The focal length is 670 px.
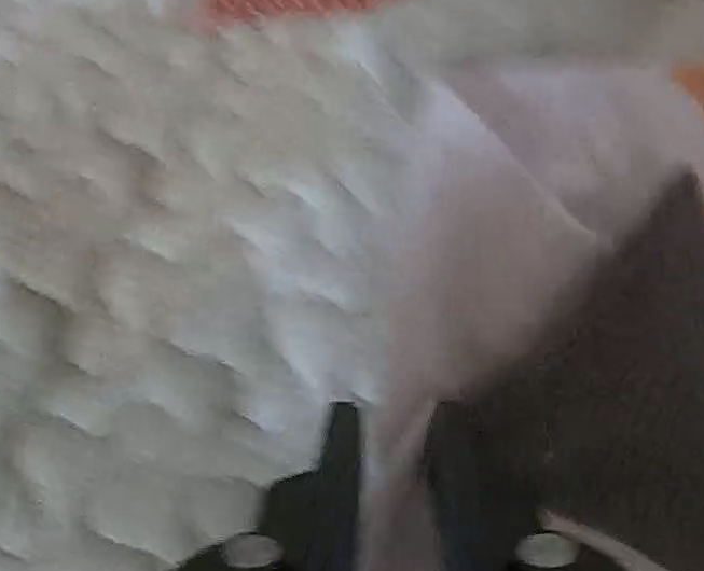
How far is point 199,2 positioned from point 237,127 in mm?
52

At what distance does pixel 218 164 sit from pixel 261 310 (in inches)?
1.68

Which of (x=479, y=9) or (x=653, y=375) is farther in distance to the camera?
(x=479, y=9)

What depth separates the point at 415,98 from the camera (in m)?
0.18

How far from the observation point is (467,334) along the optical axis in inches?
5.67

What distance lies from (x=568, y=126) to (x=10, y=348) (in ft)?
0.52

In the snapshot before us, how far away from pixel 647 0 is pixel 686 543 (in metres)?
0.18

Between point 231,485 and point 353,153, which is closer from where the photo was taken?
point 231,485

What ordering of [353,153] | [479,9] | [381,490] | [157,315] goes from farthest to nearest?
[479,9]
[353,153]
[157,315]
[381,490]

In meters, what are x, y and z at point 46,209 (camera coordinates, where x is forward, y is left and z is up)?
(0.157, 0.078, 0.018)

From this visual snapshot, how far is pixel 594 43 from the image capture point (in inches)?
7.69

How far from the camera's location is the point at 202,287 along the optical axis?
15.5 centimetres

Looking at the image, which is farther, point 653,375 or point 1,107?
point 1,107

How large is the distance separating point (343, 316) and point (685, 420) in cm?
8.3

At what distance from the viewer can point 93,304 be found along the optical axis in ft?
0.49

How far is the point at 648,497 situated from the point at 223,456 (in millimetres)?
94

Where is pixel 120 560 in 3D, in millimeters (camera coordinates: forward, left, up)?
(126, 50, -59)

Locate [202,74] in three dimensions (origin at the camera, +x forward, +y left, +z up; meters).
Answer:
(0.180, 0.044, 0.060)

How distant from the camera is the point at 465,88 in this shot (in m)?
0.18

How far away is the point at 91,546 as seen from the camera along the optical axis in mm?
127

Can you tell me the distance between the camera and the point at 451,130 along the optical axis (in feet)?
0.54

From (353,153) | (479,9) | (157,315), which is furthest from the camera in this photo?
(479,9)

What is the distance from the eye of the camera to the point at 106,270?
0.15 meters
